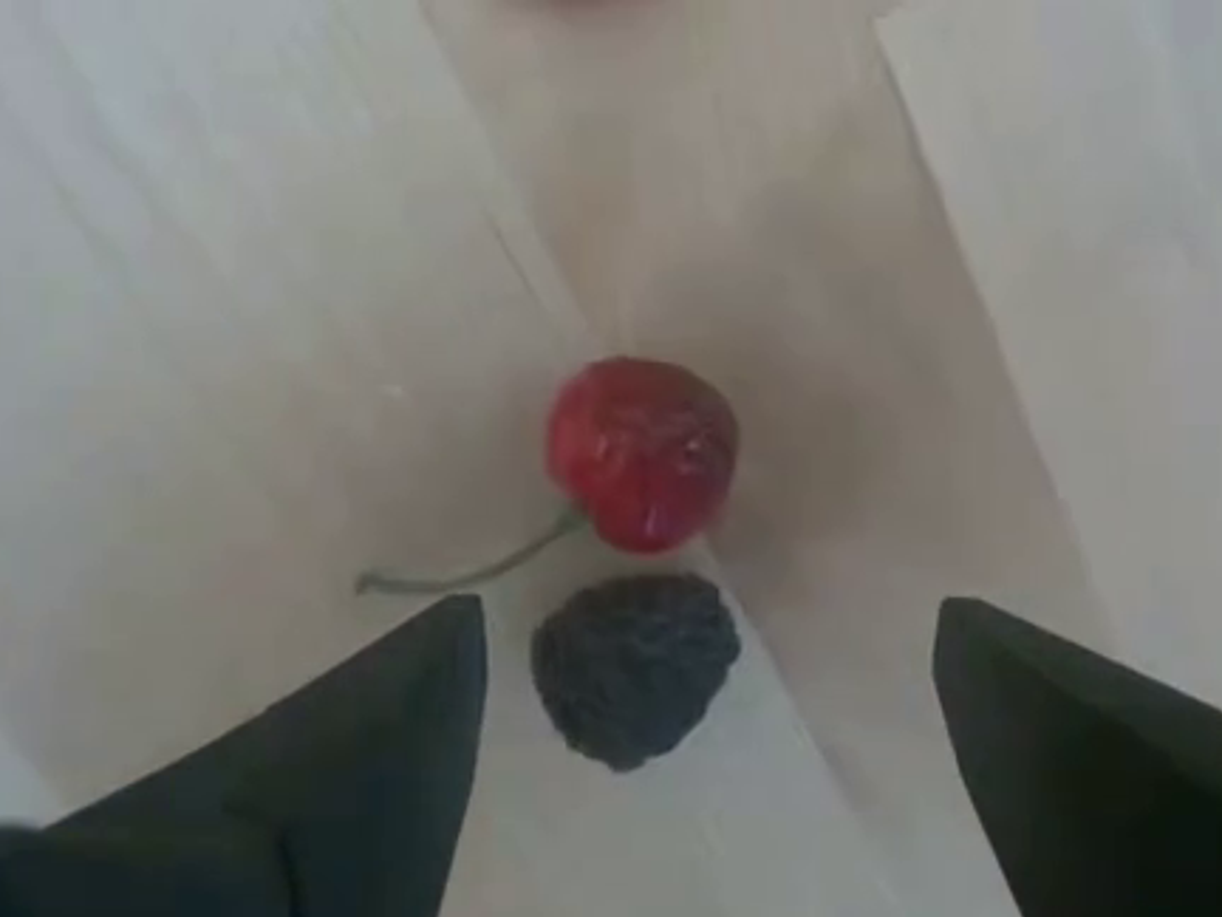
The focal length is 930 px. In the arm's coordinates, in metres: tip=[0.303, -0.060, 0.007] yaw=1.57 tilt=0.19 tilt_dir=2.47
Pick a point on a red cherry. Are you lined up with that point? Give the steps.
Red cherry: pixel (643, 434)
Spot straight below the gripper: (708, 648)
Gap right in the picture ≈ -0.009 m
Gap up in the picture ≈ 0.027 m
Picture right, in the arm's axes = (cos(yaw), sin(yaw)) = (cos(1.57), sin(1.57)) = (0.001, 1.000)
Picture up, in the arm's axes = (-sin(yaw), cos(yaw)) = (-1.000, 0.001)
Move = gap right * picture right + gap up * picture up = -0.009 * (0.001, 1.000) + 0.027 * (-1.000, 0.001) = (-0.027, -0.009) m
Goal = tip + move = (0.303, -0.060) + (-0.027, -0.009) = (0.276, -0.069) m
Distance to move = sqrt((-0.027)^2 + (-0.009)^2) = 0.028 m
Lined up (within 0.02 m)? 0.028 >= 0.02, so no
